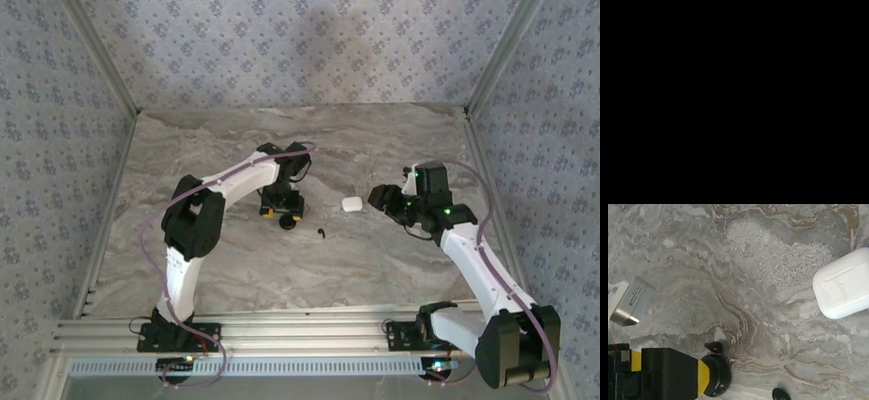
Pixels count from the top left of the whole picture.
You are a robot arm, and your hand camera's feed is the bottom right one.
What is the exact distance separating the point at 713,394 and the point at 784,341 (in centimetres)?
11.4

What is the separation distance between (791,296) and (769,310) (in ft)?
0.106

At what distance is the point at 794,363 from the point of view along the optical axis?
27.3 cm

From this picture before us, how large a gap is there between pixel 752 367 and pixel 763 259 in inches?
4.52

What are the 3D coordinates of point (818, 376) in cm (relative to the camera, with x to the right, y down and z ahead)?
(7.1, 6.6, 25.2)

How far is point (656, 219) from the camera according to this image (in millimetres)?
492

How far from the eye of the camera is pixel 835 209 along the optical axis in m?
0.251

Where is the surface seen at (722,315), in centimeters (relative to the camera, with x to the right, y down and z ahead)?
(-1.9, 1.6, 35.8)

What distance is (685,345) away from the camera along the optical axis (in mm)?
414

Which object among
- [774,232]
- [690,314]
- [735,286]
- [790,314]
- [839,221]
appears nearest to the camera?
[839,221]

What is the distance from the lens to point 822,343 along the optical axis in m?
0.251

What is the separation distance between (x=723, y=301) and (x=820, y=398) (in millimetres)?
164

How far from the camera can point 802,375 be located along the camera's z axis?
0.265 m

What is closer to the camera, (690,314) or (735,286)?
(735,286)

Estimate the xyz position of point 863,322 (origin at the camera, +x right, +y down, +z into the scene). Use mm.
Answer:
(99, 16, 225)

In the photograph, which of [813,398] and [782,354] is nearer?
[813,398]

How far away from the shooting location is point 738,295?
33.9 centimetres

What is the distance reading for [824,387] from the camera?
248 mm

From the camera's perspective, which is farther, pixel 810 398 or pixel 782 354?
pixel 782 354

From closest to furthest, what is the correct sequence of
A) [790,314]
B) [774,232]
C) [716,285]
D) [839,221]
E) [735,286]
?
[839,221]
[790,314]
[774,232]
[735,286]
[716,285]

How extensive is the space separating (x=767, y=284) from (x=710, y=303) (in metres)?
0.099

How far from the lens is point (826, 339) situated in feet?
0.815

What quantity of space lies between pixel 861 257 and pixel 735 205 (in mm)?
187
